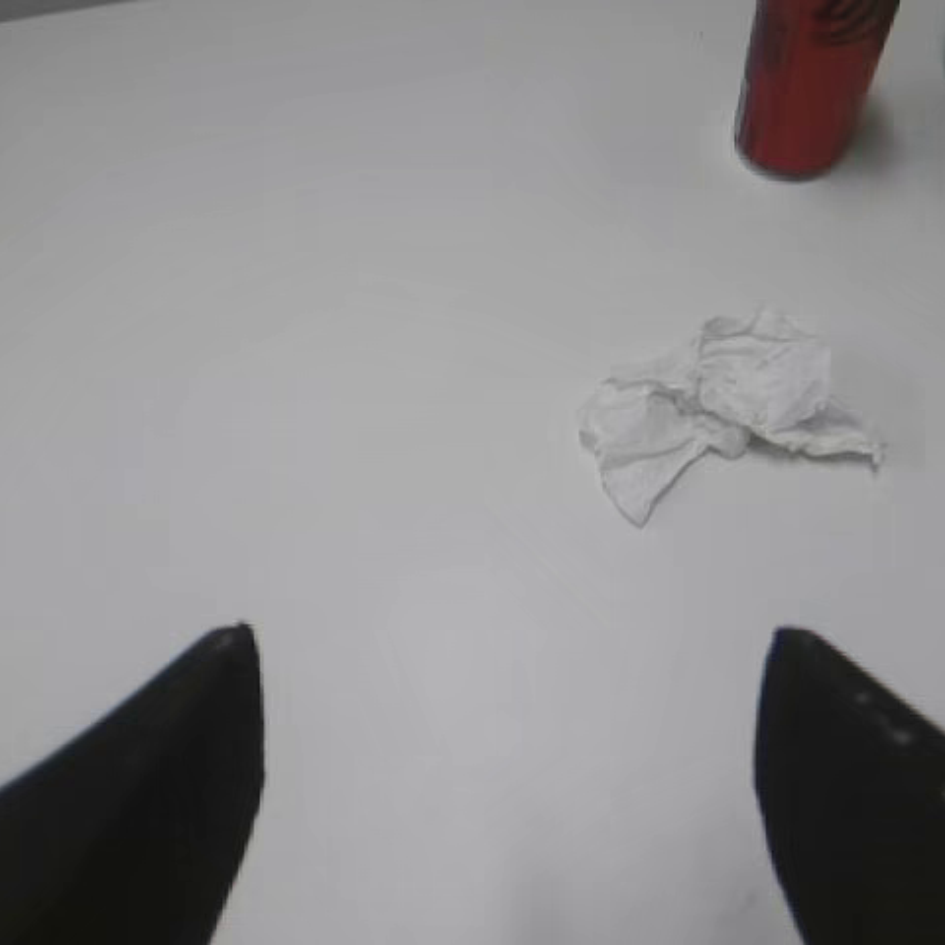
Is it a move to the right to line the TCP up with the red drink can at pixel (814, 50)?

yes

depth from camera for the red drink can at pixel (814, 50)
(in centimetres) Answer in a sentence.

Judging by eye, the red drink can at pixel (814, 50) is 39.4 cm from the camera.

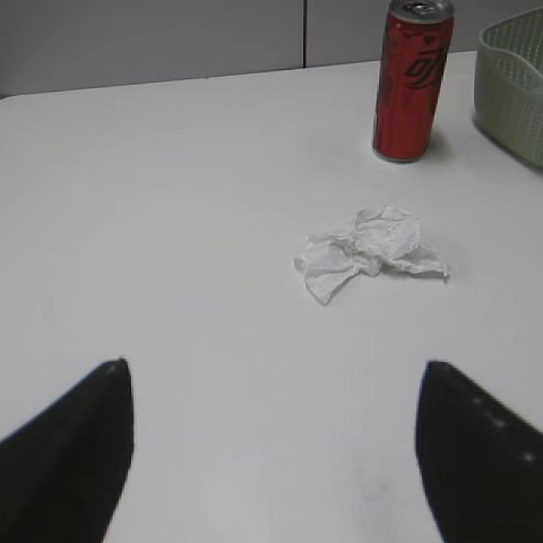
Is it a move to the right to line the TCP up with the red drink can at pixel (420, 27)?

yes

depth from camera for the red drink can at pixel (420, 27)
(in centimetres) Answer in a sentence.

Judging by eye, the red drink can at pixel (420, 27) is 44.8 cm from the camera.

